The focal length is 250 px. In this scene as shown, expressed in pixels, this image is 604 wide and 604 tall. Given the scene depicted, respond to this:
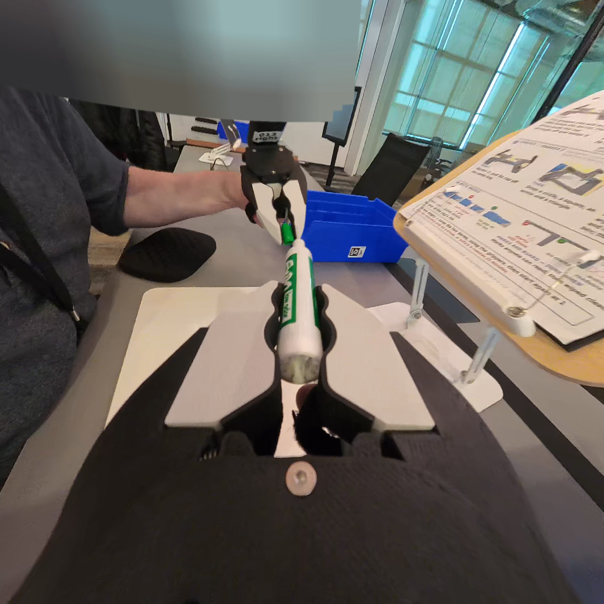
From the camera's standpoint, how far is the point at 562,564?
236mm

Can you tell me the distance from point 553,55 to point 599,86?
1343mm

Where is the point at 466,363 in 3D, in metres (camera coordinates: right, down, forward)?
(0.271, 0.101, 0.416)

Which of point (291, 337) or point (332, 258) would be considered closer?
point (291, 337)

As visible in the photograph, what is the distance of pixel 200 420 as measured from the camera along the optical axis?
0.209ft

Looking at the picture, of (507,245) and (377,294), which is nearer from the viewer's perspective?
(507,245)

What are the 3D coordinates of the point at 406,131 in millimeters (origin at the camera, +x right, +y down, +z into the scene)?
(2041, -3324, 4945)

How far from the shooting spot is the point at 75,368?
29.2cm

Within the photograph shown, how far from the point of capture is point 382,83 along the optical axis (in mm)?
4257

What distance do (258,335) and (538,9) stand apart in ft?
21.301

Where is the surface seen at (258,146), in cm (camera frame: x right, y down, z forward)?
(-6.4, -22.6, 36.9)

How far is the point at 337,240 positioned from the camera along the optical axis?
22.17 inches

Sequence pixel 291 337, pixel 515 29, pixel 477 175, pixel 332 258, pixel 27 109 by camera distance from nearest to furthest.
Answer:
1. pixel 291 337
2. pixel 27 109
3. pixel 477 175
4. pixel 332 258
5. pixel 515 29

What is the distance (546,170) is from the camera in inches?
12.15

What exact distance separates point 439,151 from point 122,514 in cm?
634.9

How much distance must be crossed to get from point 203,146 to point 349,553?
6.661ft

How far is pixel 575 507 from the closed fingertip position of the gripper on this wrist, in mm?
405

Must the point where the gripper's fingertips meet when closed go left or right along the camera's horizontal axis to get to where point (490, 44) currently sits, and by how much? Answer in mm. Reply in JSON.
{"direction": "right", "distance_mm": 3197}

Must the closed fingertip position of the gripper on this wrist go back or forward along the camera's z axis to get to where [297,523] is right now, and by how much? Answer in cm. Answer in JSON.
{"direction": "back", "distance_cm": 10.1}

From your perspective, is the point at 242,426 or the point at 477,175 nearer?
the point at 242,426

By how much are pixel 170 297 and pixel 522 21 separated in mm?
6901

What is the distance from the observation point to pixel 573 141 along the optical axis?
1.018 feet

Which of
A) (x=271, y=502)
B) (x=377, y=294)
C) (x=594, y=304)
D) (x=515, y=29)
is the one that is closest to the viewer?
(x=271, y=502)

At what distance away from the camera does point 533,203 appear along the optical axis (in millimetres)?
296

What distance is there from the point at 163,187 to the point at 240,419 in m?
0.488

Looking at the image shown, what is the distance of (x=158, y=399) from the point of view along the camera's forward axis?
0.224 feet

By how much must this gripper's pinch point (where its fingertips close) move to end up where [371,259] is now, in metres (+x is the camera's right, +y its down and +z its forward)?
(0.176, -0.099, 0.491)
